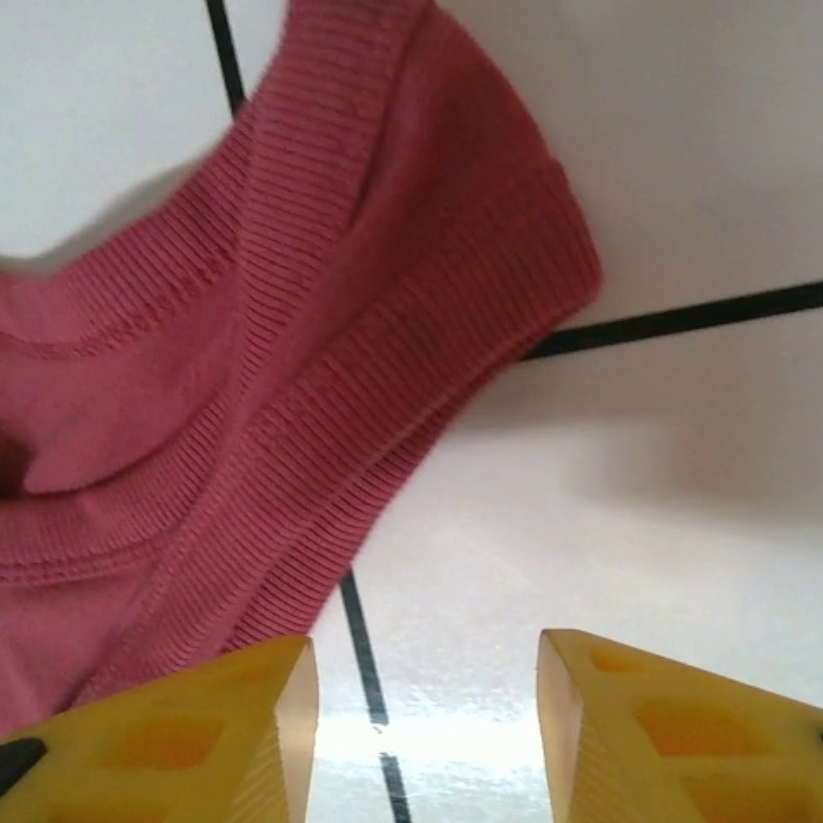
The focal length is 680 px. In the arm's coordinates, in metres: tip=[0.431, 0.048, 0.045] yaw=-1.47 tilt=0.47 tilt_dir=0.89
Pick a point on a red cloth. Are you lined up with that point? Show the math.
Red cloth: at (138, 453)
Spot straight below the gripper: (485, 580)
Error right in the picture ≈ -0.075 m
Error up in the picture ≈ 0.020 m
Picture right, in the arm's axes = (cos(yaw), sin(yaw)) = (cos(-1.47), sin(-1.47)) = (0.101, -0.995)
Picture up, in the arm's axes = (-sin(yaw), cos(yaw)) = (0.995, 0.101)
Move = error right × picture right + error up × picture up = -0.075 × (0.101, -0.995) + 0.020 × (0.995, 0.101) = (0.012, 0.077) m
Target = tip + move = (0.431, 0.048) + (0.012, 0.077) = (0.443, 0.125) m
Distance to move = √(0.012² + 0.077²) = 0.078 m
Lined up (within 0.02 m)? 0.078 ≥ 0.02, so no
